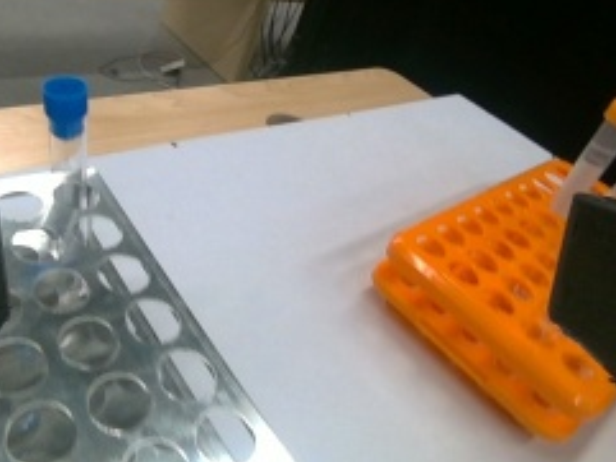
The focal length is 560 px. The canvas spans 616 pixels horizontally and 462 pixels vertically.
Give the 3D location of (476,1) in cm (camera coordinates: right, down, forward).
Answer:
(37.8, -52.4, 130.6)

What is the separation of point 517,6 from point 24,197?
1266mm

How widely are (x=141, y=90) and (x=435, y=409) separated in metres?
1.698

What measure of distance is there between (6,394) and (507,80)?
4.303 feet

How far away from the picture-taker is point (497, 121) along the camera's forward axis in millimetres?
641

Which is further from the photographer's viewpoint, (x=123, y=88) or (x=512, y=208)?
(x=123, y=88)

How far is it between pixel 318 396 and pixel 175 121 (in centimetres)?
28.1

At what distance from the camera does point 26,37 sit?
5.965ft

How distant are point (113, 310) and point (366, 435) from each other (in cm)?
14.9

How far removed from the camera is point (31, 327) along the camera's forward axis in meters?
0.166

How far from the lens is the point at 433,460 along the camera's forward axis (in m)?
0.280

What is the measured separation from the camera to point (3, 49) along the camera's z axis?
1.703 metres

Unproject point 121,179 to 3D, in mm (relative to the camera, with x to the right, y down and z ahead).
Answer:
(-122, -33, 350)

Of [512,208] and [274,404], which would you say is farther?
[512,208]

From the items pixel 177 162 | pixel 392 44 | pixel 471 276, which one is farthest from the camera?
pixel 392 44

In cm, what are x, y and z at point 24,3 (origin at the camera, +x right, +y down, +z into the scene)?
(-111.6, -90.1, 200.3)

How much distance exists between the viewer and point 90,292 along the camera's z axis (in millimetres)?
186

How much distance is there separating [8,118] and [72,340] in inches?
11.53

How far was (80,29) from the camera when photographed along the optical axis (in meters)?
1.995

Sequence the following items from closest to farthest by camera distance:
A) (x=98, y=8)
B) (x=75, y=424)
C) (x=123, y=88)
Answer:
1. (x=75, y=424)
2. (x=123, y=88)
3. (x=98, y=8)

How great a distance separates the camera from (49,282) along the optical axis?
0.182 m

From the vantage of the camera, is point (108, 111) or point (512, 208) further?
point (108, 111)

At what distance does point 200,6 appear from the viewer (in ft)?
6.624
